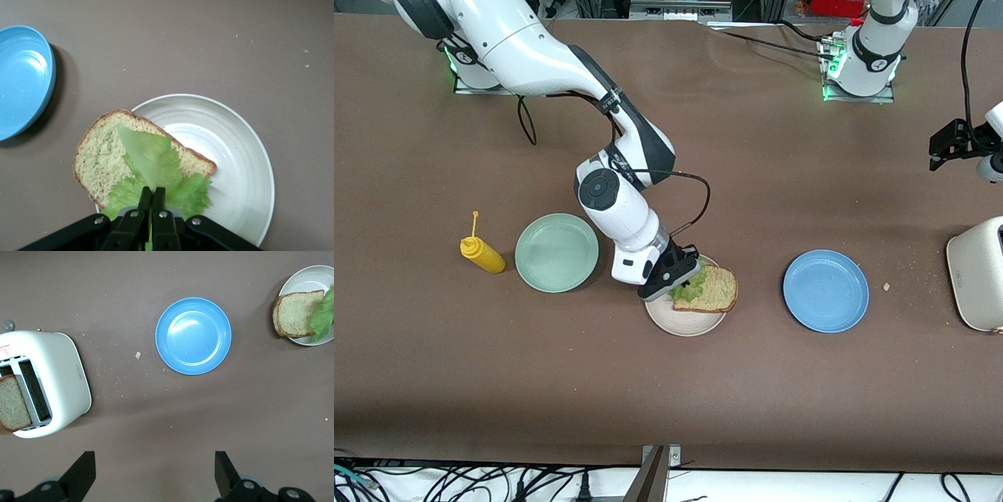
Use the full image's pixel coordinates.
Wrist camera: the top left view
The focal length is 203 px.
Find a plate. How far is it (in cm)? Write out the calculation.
Position in the image: (235, 157)
Edge pixels: (175, 94), (267, 229)
Apparent size = √((267 - 175)² + (229 - 94)²) = 163 px
Actual size ≈ 16.8 cm
Depth = focal length · actual size / apparent size = 203 · 16.8 / 163 = 20.9 cm
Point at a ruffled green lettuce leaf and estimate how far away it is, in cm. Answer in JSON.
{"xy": [152, 157], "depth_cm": 13.7}
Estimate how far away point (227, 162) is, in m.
0.23
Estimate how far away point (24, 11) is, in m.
0.39
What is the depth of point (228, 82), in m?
0.25
